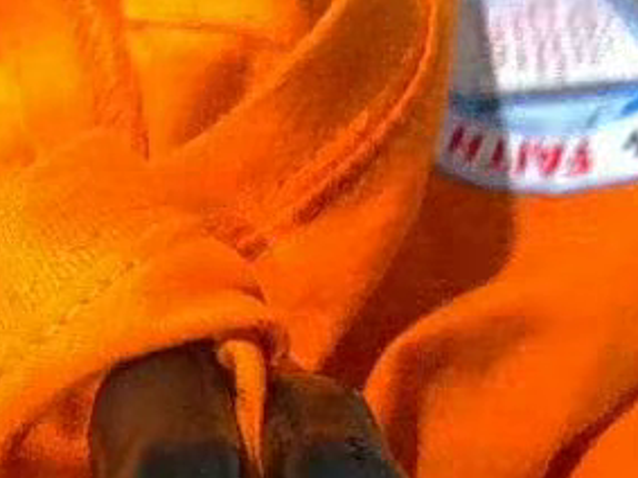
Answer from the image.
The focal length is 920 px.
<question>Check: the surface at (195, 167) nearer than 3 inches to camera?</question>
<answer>No.</answer>
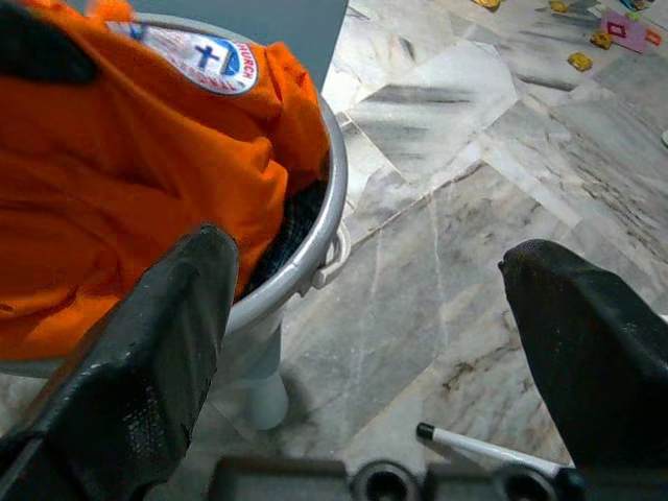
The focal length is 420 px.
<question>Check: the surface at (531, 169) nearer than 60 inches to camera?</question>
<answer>Yes.</answer>
